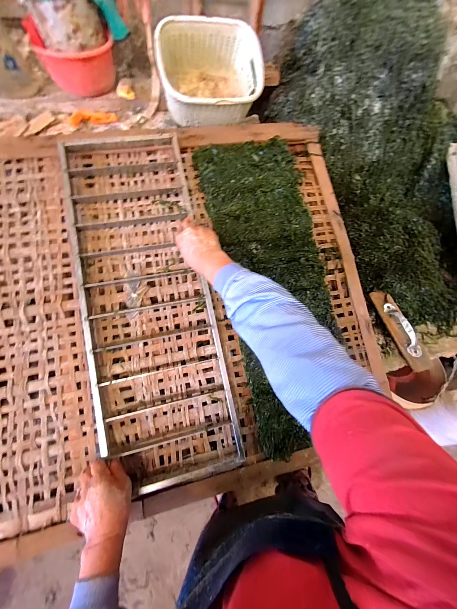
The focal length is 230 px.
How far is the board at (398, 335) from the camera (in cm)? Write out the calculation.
Opposite edges: (376, 291), (424, 370)
Real size ≈ 24.1 cm
Size in pixels = √((424 − 376)² + (370 − 291)²) = 92 px
Depth = focal length × real size / size in pixels = 230 × 24.1 / 92 = 60.2 cm
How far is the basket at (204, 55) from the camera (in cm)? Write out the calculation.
Opposite edges: (157, 70), (265, 71)
Real size ≈ 27.5 cm
Size in pixels = √((265 − 157)² + (71 − 70)²) = 108 px
Depth = focal length × real size / size in pixels = 230 × 27.5 / 108 = 58.6 cm
